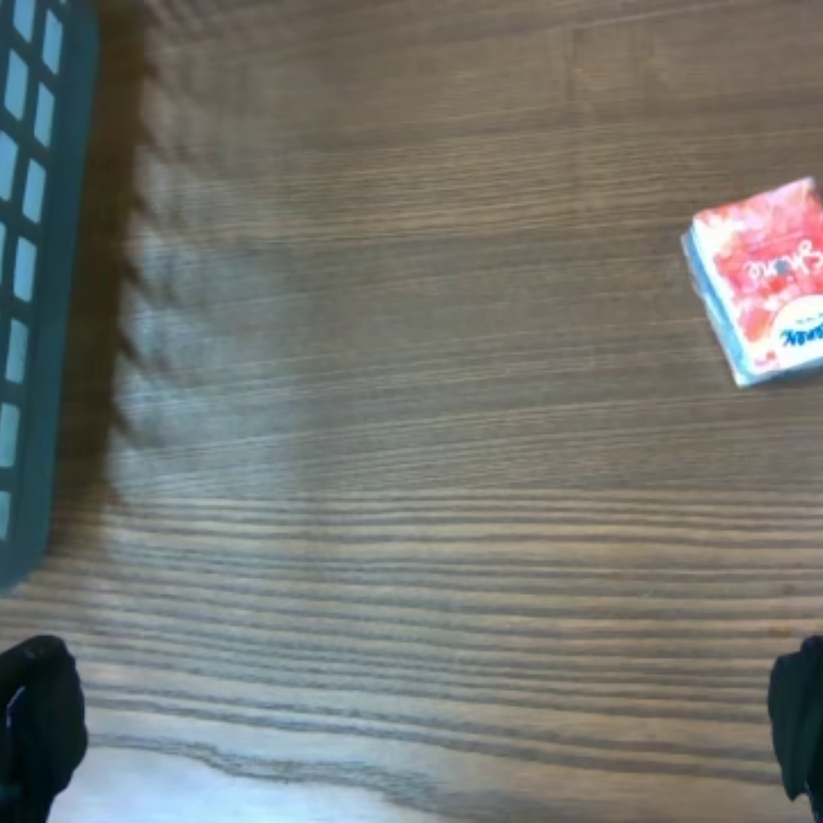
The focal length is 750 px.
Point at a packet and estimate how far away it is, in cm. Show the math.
Location: (794, 318)
Edges: (743, 201), (814, 367)
Apparent size = √((814 - 743)² + (367 - 201)²) = 181 px
Physical size ≈ 7.4 cm
Depth = focal length · physical size / apparent size = 750 · 7.4 / 181 = 30.7 cm
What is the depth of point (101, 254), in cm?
37.4
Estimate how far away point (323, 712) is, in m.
0.326
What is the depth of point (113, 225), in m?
0.376
